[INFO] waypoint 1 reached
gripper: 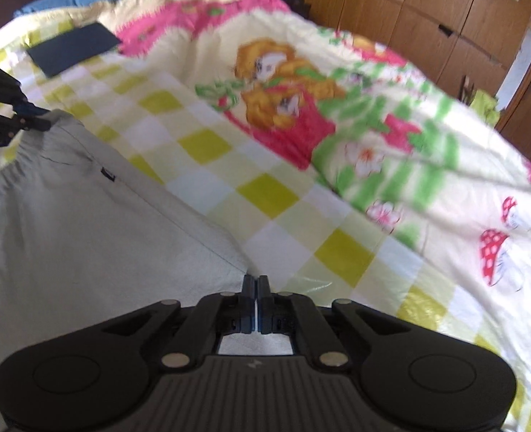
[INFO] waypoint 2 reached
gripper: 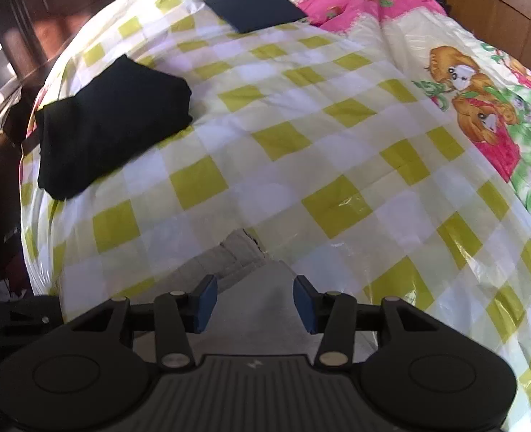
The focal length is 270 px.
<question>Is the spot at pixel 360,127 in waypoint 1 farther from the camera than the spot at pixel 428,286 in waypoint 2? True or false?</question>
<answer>True</answer>
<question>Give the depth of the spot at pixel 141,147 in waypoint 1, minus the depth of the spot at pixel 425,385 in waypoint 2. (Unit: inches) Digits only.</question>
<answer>10.3</answer>
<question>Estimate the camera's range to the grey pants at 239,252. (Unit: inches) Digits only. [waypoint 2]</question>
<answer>8.8</answer>
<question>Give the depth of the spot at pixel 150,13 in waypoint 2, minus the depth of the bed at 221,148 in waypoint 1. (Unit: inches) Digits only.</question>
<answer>4.7</answer>
